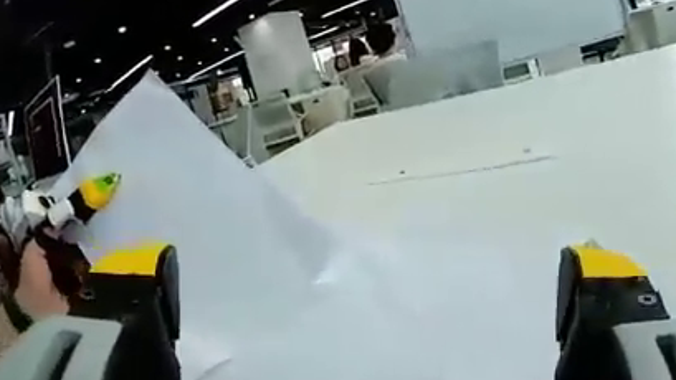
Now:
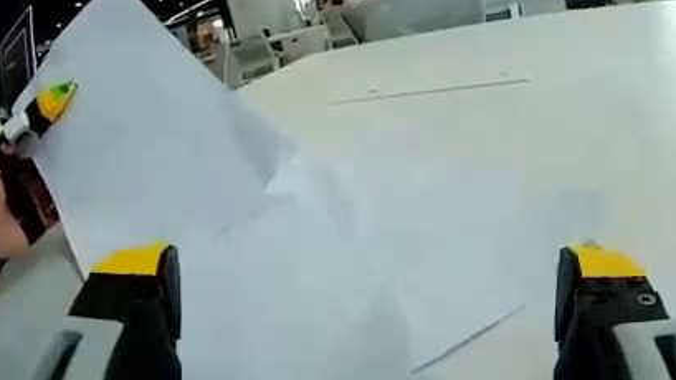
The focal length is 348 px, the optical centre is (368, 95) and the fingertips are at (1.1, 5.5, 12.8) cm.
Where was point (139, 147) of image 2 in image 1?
[189, 240]
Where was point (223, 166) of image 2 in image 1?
[274, 263]
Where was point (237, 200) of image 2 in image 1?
[284, 295]
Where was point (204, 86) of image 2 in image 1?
[243, 178]
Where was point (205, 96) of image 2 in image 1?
[245, 188]
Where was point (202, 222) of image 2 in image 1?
[252, 314]
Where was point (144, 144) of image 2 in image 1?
[193, 237]
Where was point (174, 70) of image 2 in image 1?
[213, 161]
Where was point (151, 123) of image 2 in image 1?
[199, 218]
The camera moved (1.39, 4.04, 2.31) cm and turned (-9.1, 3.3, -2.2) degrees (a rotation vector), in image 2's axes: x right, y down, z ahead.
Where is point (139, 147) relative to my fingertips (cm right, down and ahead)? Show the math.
Same point in image 1: (189, 240)
Lens distortion: too large to triangulate
Depth by eye ≈ 25.0 cm
Right of the camera ≈ -19.6 cm
Down from the camera ≈ 4.5 cm
Offset = (right, down, depth) - fingertips = (-19.6, 4.5, 25.0) - (1.1, 5.5, 12.8) = (-20.7, -1.0, 12.2) cm
Would the fingertips close on that exact spot? no
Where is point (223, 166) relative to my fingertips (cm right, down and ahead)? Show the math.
Same point in image 1: (274, 263)
Lens distortion: too large to triangulate
Depth by eye ≈ 26.5 cm
Right of the camera ≈ -11.9 cm
Down from the camera ≈ 5.8 cm
Offset = (right, down, depth) - fingertips = (-11.9, 5.8, 26.5) - (1.1, 5.5, 12.8) = (-13.0, 0.3, 13.7) cm
Would the fingertips close on that exact spot? no
